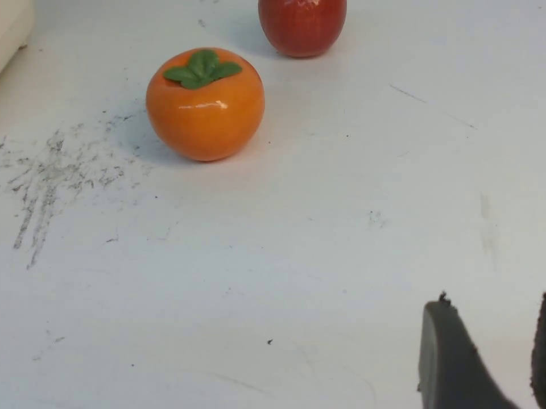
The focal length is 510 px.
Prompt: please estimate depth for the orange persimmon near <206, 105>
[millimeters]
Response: Close to 334 millimeters.

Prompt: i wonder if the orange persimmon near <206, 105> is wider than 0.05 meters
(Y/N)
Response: Y

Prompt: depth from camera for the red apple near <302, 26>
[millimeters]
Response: About 444 millimeters.

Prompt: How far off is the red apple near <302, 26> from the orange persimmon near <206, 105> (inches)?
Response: Around 6.1 inches, point to point.

